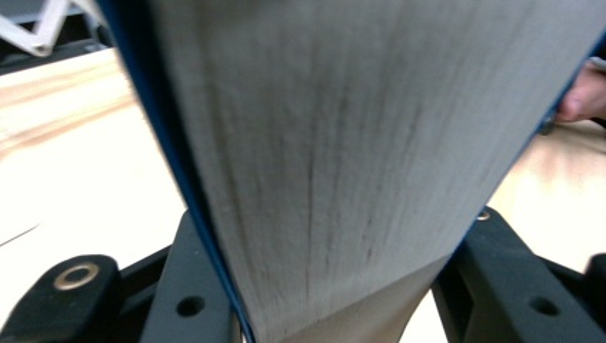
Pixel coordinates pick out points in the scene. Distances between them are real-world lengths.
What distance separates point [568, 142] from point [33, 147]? Close to 540 millimeters.
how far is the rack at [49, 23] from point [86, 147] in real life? Close to 119 millimeters.
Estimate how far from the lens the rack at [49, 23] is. 276 millimeters.
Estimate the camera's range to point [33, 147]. 262 millimeters from the camera.
